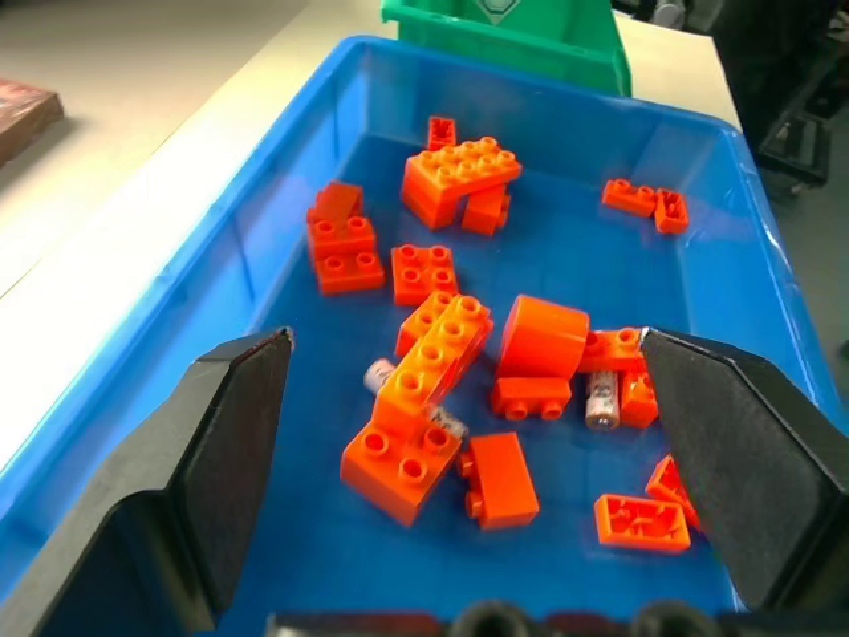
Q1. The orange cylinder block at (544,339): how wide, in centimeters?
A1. Best guess: 3.2 centimeters.

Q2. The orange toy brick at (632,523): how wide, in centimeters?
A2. Best guess: 1.7 centimeters.

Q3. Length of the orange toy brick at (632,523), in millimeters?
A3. That's around 32 millimeters.

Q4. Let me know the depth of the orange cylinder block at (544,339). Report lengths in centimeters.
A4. 20.7 centimeters, roughly.

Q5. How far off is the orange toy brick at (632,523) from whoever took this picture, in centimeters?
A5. It's about 18.1 centimeters away.

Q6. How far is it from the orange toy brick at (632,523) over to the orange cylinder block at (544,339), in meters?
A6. Approximately 0.073 meters.

